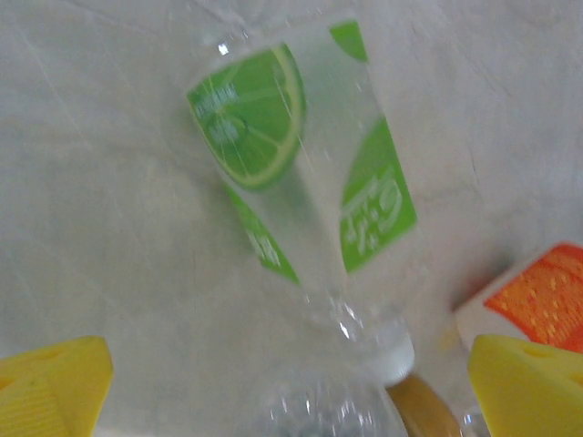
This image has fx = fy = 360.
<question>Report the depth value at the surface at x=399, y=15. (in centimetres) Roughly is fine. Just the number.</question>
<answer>19</answer>
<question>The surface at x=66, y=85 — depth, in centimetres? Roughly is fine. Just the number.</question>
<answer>12</answer>
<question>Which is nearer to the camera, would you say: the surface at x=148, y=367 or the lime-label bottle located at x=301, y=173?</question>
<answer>lime-label bottle located at x=301, y=173</answer>
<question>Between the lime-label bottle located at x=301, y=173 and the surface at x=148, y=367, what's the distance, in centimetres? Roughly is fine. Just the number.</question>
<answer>10</answer>
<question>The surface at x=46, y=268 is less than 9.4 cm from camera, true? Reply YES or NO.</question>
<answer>NO</answer>
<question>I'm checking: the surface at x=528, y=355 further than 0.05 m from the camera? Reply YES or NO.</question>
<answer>YES</answer>
